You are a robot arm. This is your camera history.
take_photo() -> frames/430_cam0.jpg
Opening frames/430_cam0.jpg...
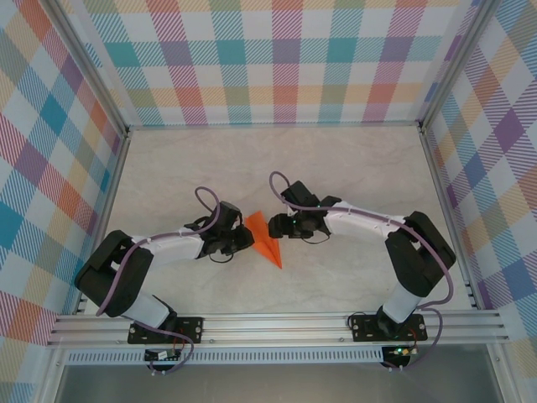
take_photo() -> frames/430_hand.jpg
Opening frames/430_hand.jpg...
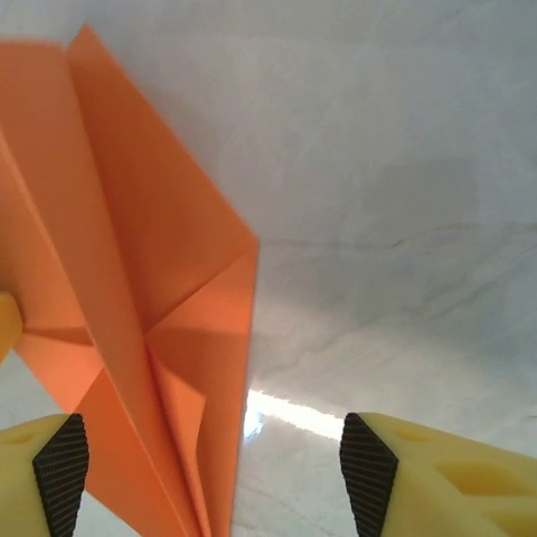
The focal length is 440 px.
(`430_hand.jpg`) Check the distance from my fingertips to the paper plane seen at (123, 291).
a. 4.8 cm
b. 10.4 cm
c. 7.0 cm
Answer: c. 7.0 cm
